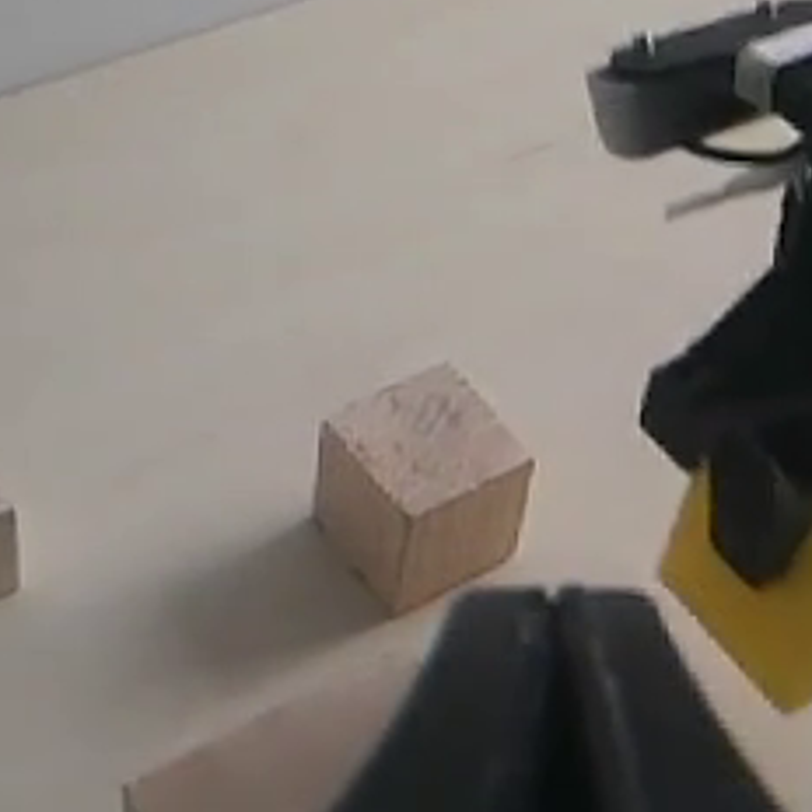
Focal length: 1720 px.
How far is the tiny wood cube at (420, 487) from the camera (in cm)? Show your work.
Physical span ~ 7.0 cm
Edge pixels: (330, 535), (516, 437)
Span in pixels = sqrt((516 - 330)**2 + (535 - 437)**2) = 210 px
Depth = focal length * physical span / span in pixels = 1720 * 7.0 / 210 = 57.3 cm
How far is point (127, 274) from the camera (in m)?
0.652
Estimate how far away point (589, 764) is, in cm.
9.2
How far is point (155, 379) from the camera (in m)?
0.615
